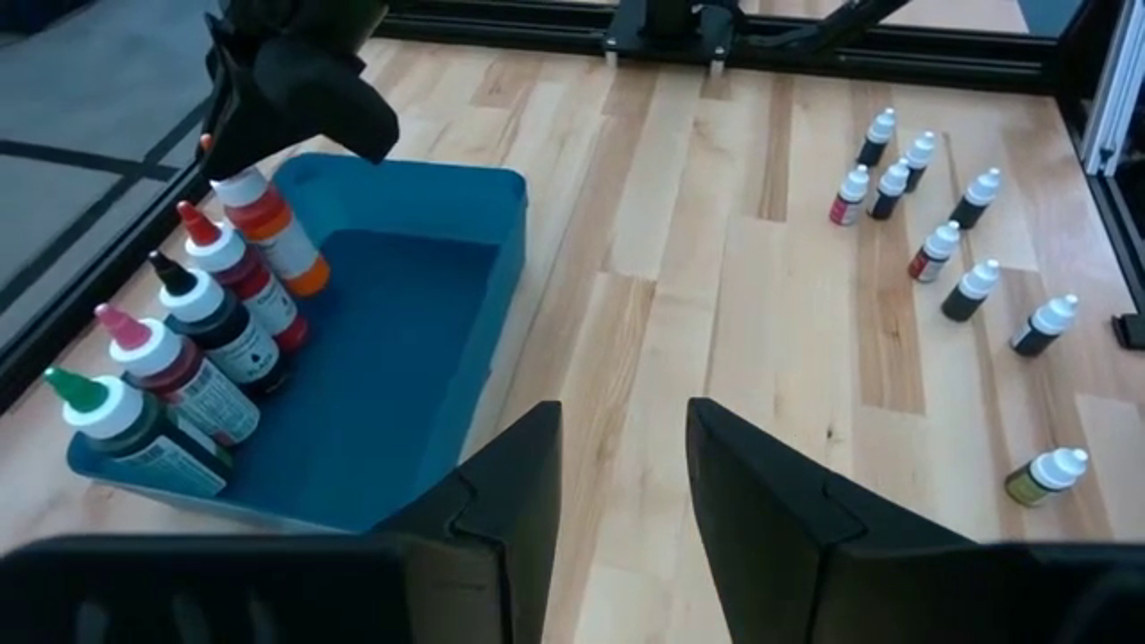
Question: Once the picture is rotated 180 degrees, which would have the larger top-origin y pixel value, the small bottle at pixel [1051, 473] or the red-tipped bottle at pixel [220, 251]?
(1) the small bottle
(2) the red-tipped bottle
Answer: (2) the red-tipped bottle

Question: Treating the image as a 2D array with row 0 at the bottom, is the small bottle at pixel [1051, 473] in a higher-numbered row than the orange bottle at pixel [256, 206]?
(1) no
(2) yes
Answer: (1) no

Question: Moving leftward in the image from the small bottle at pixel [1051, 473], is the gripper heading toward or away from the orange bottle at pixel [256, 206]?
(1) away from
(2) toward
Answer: (2) toward

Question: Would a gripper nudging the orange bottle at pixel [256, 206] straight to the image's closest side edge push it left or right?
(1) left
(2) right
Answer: (1) left

